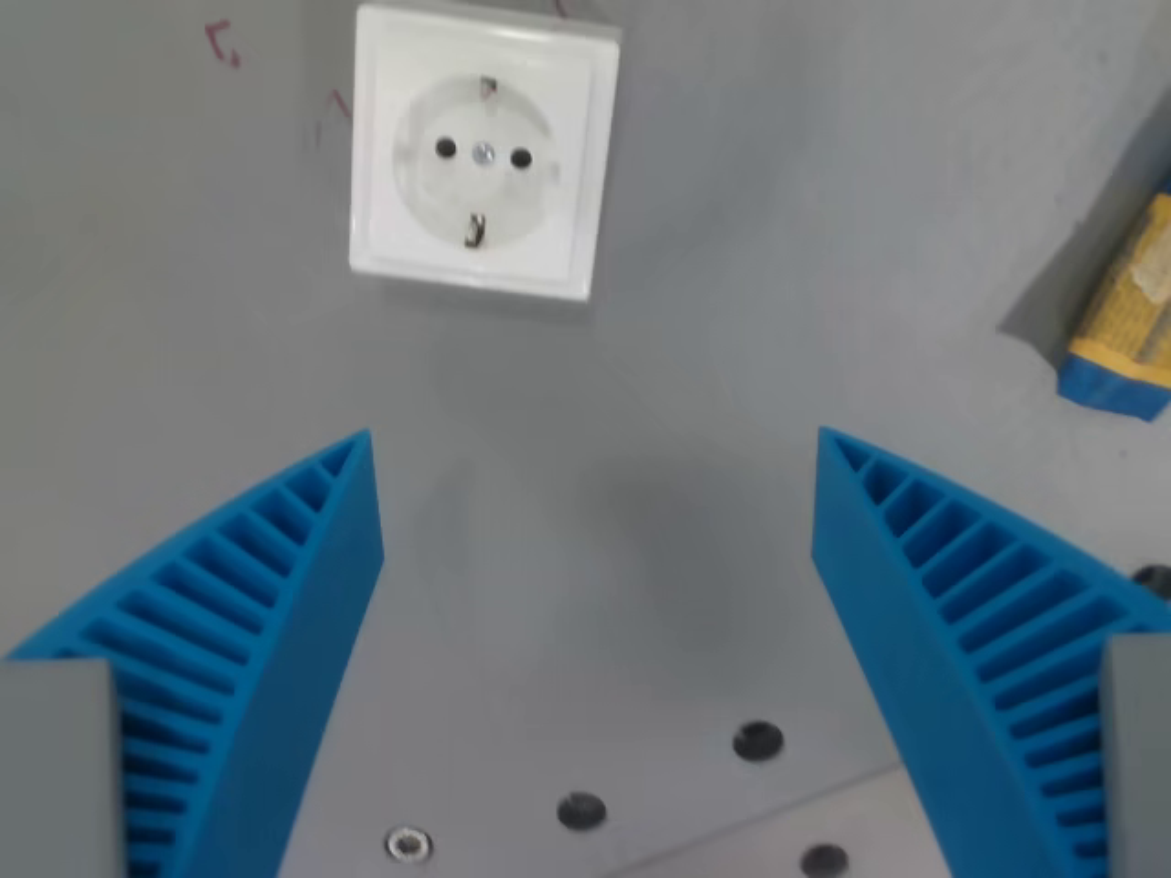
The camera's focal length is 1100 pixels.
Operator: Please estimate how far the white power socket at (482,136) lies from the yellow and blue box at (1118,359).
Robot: 18.3 cm
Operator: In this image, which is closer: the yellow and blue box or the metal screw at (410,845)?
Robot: The yellow and blue box
